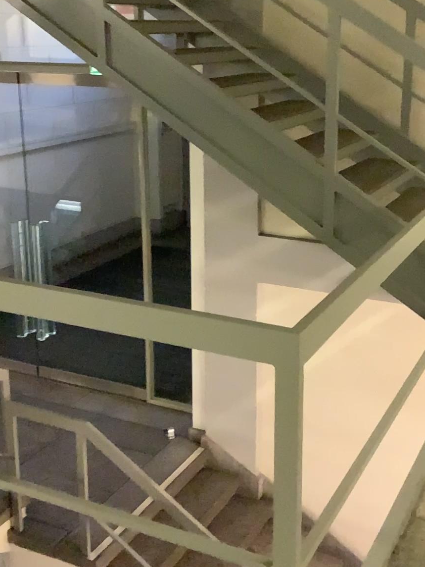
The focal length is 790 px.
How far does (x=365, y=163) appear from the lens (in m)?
4.42

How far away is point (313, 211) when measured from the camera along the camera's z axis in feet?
12.7

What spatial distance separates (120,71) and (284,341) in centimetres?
281

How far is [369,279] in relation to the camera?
2.01 m

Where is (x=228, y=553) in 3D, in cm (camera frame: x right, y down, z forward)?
(4, 61, 185)

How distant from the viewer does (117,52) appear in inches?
160

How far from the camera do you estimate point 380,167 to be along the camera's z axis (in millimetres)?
4373

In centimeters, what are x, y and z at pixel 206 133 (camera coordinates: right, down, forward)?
(-3, -77, 401)

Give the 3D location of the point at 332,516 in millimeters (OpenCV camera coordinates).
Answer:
(307, 591, 2071)

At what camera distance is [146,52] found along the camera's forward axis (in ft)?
13.3

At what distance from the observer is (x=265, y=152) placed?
3.89m

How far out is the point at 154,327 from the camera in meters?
1.80

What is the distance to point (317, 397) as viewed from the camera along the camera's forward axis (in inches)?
98.2
